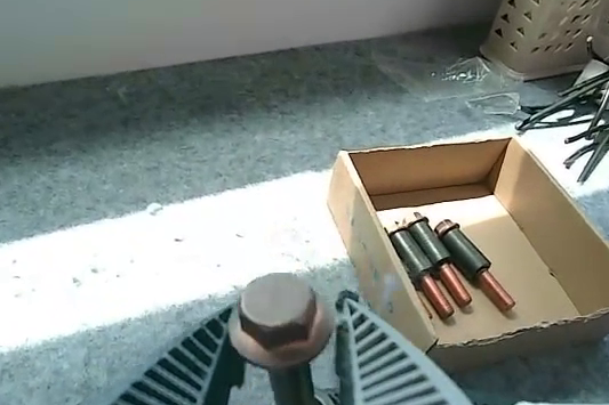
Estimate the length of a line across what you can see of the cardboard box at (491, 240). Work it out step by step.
Actual size ≈ 15.8 cm
Edge pixels: (357, 270), (586, 220)
Size in pixels = √((586 - 357)² + (270 - 220)²) = 234 px
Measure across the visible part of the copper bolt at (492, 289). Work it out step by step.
Actual size ≈ 3.0 cm
Edge pixels: (480, 274), (510, 309)
Size in pixels = √((510 - 480)² + (309 - 274)²) = 46 px
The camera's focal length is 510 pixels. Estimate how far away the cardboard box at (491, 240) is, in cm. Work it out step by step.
Distance from the camera = focal length · actual size / size in pixels = 510 · 15.8 / 234 = 34.4 cm
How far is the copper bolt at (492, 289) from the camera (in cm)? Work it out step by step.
Distance from the camera = focal length · actual size / size in pixels = 510 · 3.0 / 46 = 33.3 cm
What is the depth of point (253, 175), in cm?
41.1
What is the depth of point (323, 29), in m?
0.54
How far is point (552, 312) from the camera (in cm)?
35.7
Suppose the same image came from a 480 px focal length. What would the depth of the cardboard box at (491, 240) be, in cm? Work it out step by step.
Distance from the camera = focal length · actual size / size in pixels = 480 · 15.8 / 234 = 32.4 cm
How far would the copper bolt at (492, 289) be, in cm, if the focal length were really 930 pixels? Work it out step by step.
Distance from the camera = focal length · actual size / size in pixels = 930 · 3.0 / 46 = 60.7 cm
